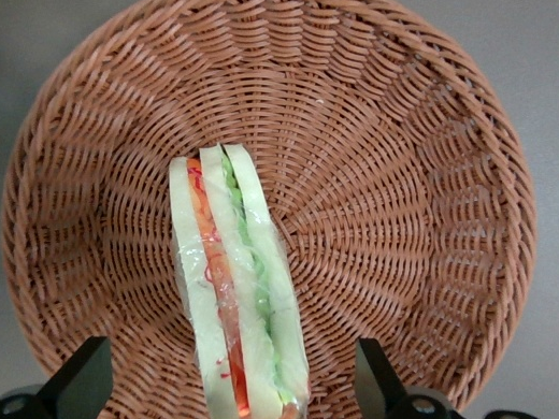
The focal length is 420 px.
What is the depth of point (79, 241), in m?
0.264
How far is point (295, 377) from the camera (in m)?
0.170
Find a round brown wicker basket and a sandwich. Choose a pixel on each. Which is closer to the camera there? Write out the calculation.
Round brown wicker basket: at (383, 163), depth ≈ 25.8 cm
Sandwich: at (232, 271), depth ≈ 19.8 cm
Compare the depths: 19.8 < 25.8
Closer: sandwich
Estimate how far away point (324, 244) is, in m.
0.267
